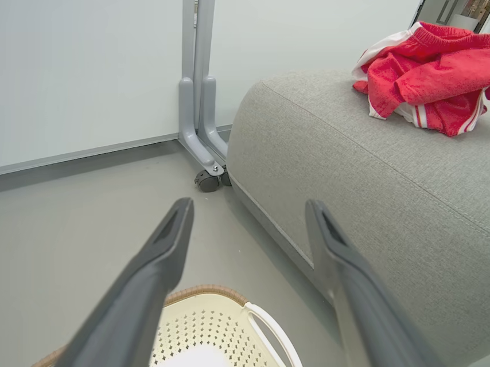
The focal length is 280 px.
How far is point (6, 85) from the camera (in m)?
0.521
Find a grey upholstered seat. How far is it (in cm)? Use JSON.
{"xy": [461, 209], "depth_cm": 31.2}
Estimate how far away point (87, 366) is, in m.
0.053
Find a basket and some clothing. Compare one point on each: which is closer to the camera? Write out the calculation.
Basket: pixel (216, 364), depth: about 43.7 cm
Clothing: pixel (430, 71), depth: about 36.3 cm
Depths: 36.3 < 43.7
Answer: clothing
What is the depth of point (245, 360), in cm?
40.3
